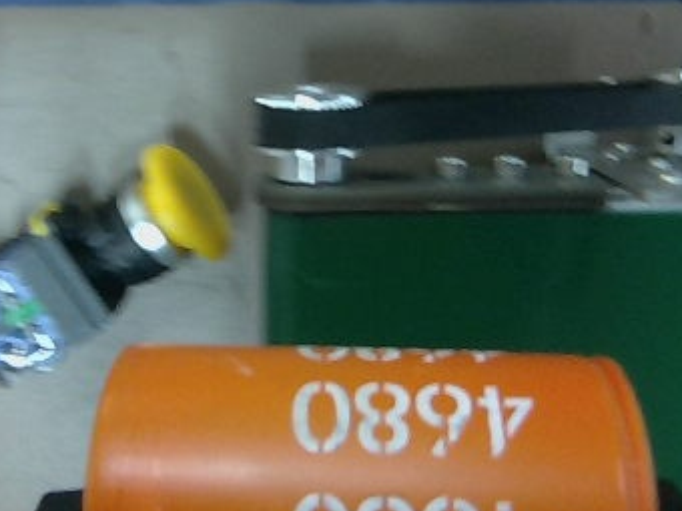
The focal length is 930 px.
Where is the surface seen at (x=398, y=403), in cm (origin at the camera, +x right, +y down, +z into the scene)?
(0.8, 2.1, 13.7)

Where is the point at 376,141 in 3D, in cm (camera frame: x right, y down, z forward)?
(0.8, -2.7, 21.5)

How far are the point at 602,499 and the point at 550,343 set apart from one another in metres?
0.10

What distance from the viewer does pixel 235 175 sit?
0.28 m

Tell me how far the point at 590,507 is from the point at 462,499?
0.69 inches

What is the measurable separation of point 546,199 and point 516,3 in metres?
0.08

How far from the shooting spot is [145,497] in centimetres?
13.0

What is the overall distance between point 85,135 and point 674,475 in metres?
0.19

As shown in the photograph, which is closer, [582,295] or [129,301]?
[582,295]

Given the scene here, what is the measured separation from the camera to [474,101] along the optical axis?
0.731ft

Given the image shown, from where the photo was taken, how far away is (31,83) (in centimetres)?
27.3

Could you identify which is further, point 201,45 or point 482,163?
point 201,45

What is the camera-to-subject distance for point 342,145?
21.4cm

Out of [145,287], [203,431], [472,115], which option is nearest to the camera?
[203,431]

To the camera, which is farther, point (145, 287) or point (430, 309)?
point (145, 287)

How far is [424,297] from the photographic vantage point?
223 mm

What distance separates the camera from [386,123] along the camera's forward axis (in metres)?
0.21

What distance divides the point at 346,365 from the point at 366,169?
8.9 cm

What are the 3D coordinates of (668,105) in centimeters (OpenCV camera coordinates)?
(8.3, -3.9, 24.1)

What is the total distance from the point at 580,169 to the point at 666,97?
0.117ft

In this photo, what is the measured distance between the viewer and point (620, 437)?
0.448 feet

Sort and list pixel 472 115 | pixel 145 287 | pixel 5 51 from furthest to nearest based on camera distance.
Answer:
pixel 145 287
pixel 5 51
pixel 472 115

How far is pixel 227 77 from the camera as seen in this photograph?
10.85 inches
